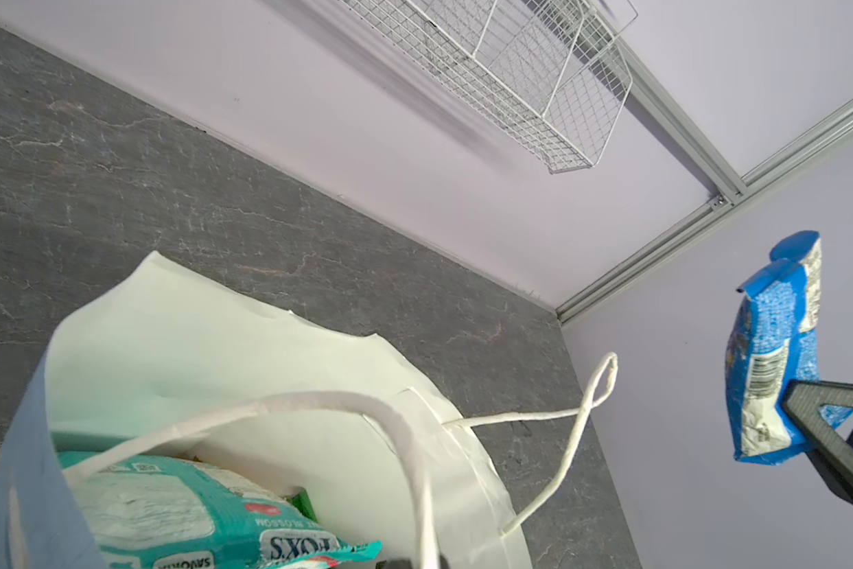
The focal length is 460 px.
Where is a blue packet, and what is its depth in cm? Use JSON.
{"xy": [775, 333], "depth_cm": 21.0}
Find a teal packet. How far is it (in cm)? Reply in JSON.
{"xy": [184, 524], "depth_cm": 19.4}
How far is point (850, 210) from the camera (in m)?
0.711
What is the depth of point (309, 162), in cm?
69.8
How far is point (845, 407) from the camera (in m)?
0.229
